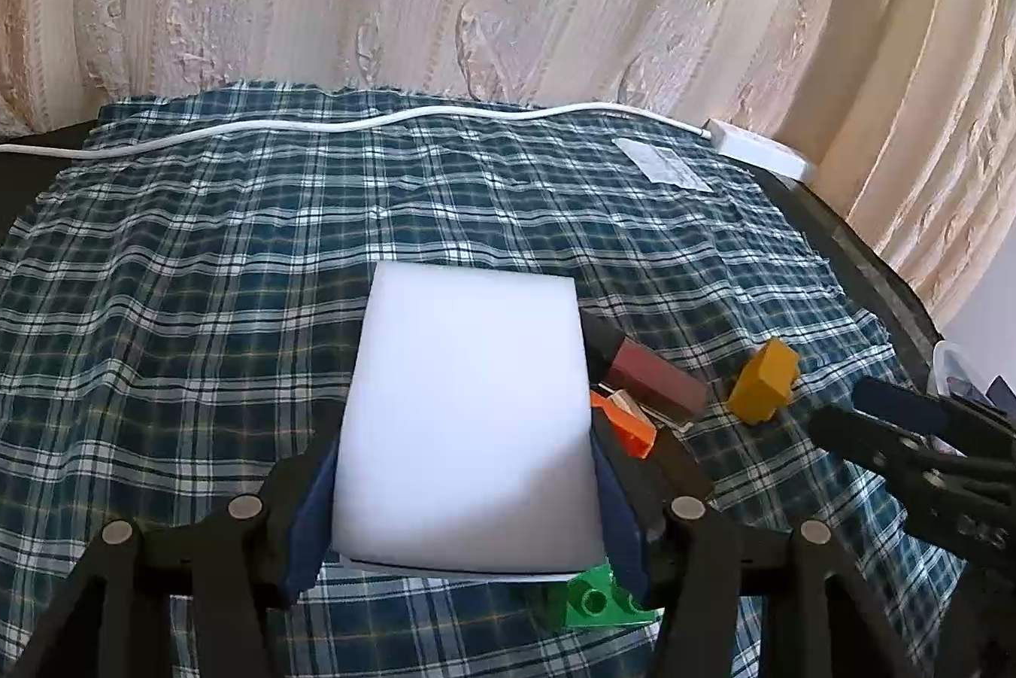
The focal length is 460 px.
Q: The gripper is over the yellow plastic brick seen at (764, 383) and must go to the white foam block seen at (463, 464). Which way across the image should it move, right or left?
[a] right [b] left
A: b
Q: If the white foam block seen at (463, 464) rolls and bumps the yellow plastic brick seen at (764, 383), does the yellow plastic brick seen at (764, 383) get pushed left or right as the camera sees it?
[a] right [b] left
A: a
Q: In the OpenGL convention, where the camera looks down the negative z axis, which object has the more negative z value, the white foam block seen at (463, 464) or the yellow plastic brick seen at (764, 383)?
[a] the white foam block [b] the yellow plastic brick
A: b
